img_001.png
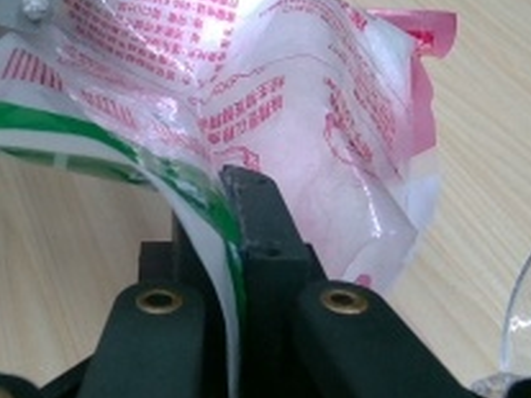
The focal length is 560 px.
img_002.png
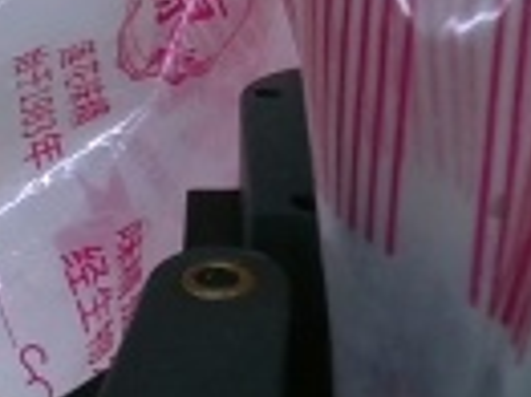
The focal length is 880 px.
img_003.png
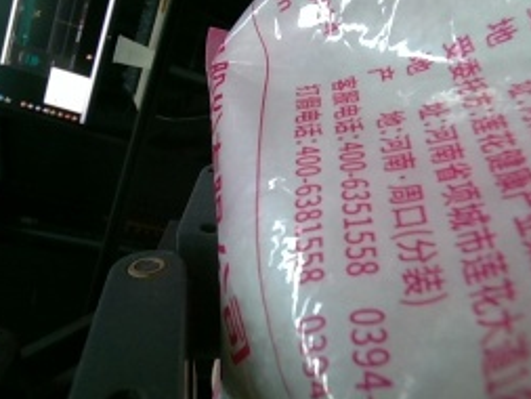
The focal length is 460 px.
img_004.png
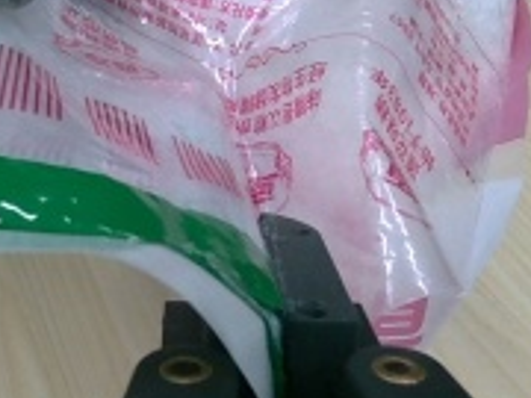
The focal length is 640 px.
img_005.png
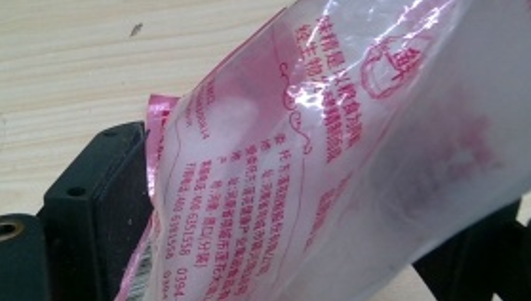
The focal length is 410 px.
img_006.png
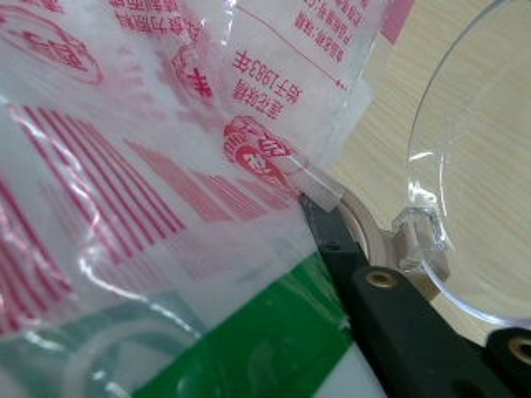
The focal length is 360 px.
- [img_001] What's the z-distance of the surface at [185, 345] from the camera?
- 6.4 cm
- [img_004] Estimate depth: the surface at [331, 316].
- 7.9 cm
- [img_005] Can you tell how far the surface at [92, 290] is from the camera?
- 7.2 cm
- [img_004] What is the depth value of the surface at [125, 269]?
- 28.8 cm
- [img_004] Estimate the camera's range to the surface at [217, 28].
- 14.6 cm
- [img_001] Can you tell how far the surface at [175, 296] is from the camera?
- 7.3 cm
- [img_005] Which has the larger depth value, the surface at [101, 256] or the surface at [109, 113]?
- The surface at [109, 113]
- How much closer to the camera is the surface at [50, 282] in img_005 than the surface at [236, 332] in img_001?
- 2.2 cm
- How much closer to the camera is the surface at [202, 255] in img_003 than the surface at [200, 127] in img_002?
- 3.7 cm
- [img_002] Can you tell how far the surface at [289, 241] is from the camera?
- 8.7 cm
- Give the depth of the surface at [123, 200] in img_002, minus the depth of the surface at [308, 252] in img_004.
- 2.7 cm
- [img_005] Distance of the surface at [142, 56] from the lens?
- 26.2 cm
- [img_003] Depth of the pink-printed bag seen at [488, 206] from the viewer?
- 6.4 cm
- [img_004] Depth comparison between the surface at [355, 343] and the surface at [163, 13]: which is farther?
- The surface at [163, 13]
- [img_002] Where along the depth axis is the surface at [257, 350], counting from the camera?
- 6.9 cm
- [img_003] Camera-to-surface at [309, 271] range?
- 6.9 cm
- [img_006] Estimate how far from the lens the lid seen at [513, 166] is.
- 26.5 cm
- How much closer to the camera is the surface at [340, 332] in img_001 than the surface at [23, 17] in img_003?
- 171.5 cm
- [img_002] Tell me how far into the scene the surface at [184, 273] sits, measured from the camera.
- 7.8 cm
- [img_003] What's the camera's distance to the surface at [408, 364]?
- 5.7 cm
